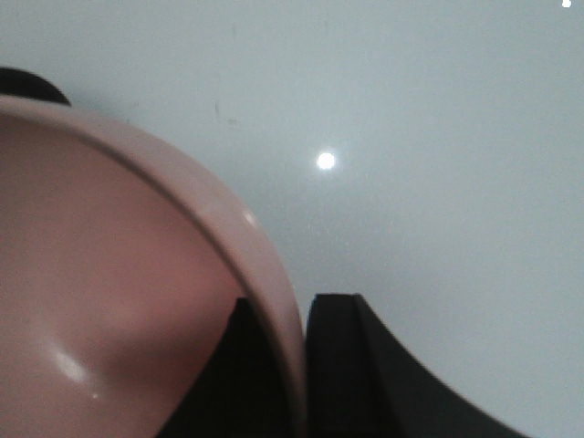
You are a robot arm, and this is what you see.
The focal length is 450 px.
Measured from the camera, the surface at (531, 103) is 371 millimeters away.
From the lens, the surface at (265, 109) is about 389 millimeters away.
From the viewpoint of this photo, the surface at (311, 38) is 420 millimeters away.
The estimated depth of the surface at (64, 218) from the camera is 148 millimeters.
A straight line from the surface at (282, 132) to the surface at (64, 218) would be 249 millimeters long.
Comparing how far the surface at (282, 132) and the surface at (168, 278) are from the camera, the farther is the surface at (282, 132).
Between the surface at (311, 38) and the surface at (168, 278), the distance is 328 millimeters.
